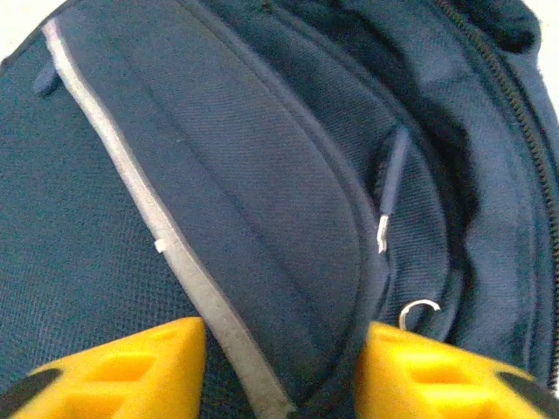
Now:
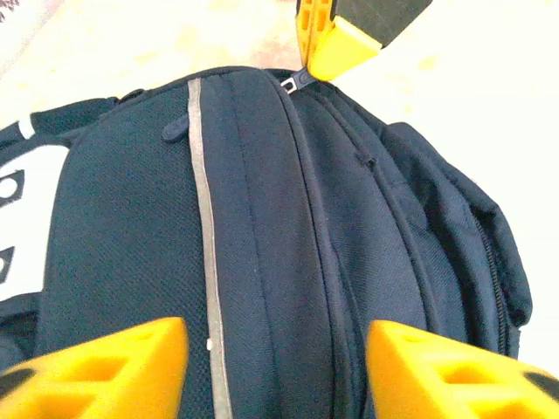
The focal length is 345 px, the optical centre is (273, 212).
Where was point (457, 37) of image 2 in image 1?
out of view
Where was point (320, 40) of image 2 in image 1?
out of view
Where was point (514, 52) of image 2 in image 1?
out of view
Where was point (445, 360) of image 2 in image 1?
on the gripper
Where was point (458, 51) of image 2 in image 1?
out of view
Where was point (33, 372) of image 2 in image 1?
on the gripper
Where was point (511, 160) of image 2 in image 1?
out of view
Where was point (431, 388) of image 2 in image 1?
on the gripper
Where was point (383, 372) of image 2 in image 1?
on the gripper
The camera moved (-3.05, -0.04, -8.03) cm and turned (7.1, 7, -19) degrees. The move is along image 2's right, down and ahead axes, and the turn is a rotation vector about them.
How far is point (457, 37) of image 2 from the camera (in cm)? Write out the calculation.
In image 1: out of view, so can't triangulate
Depth ≈ 33.4 cm
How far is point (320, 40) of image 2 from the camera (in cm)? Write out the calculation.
In image 1: out of view, so can't triangulate
Depth ≈ 18.1 cm
